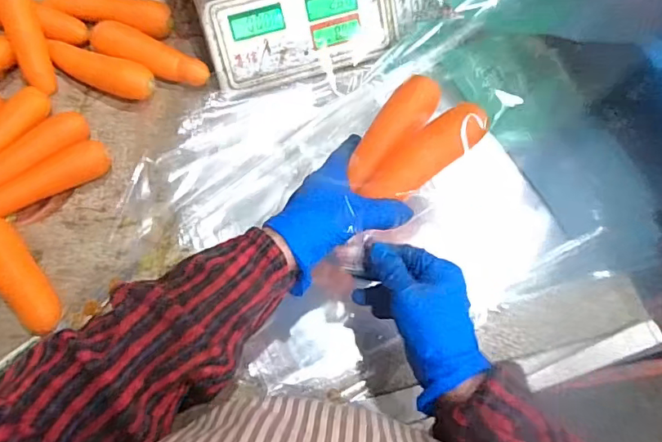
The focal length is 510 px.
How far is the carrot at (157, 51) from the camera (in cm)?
58.2
